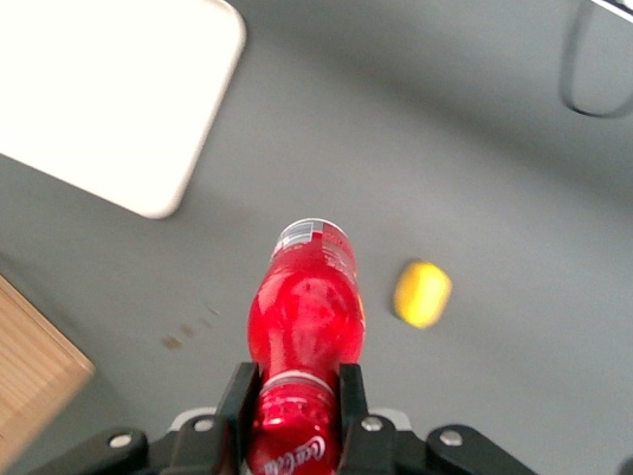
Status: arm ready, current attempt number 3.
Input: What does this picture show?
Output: A gripper is holding a red bottle over a grey surface, with a small yellow object, a pale flat item with a rounded corner and a wooden item nearby.
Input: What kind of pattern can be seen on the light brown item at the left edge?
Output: It has a striped wood grain pattern.
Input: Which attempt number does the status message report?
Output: The status message reports attempt number 3.
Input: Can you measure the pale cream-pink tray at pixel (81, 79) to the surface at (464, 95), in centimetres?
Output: Around 45.5 centimeters, point to point.
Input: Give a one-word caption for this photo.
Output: Gripping
